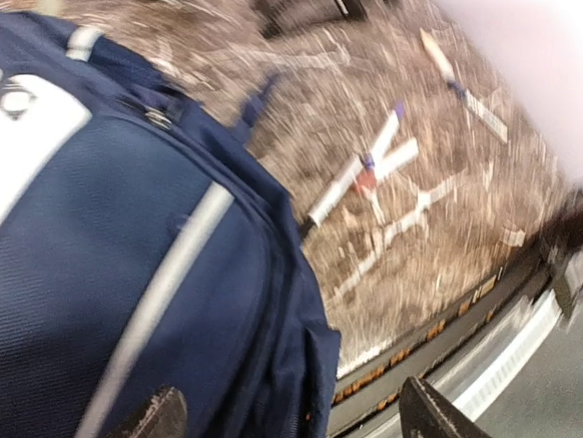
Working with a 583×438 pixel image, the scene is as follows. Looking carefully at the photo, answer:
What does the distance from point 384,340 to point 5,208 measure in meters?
0.31

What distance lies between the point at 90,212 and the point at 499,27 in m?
0.84

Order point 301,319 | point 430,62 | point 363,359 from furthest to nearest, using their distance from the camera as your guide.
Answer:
point 430,62 → point 363,359 → point 301,319

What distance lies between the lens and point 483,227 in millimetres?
387

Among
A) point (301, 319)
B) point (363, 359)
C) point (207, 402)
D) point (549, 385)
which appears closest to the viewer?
point (207, 402)

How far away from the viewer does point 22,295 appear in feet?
0.45

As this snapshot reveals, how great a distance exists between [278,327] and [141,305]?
0.269ft

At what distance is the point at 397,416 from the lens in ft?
0.85

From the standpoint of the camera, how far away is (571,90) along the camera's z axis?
0.51 m

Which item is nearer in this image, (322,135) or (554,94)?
(322,135)

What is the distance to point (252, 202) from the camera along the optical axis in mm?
238

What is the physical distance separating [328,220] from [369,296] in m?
0.08

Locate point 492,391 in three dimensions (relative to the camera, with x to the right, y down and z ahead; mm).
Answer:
(219, 186, 297)

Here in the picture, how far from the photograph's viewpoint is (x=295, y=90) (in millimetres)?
377

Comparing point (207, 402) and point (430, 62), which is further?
point (430, 62)

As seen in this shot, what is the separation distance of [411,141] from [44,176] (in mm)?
383

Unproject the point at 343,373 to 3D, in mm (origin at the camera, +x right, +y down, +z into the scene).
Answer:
(44, 130, 268)

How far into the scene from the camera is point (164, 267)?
7.19 inches

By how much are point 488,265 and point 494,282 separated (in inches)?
0.87

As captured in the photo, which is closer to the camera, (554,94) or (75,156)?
(75,156)

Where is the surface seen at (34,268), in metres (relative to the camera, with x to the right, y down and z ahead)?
(-0.136, 0.026, 0.145)

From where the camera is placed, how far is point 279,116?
0.35 m

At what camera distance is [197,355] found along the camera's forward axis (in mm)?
176
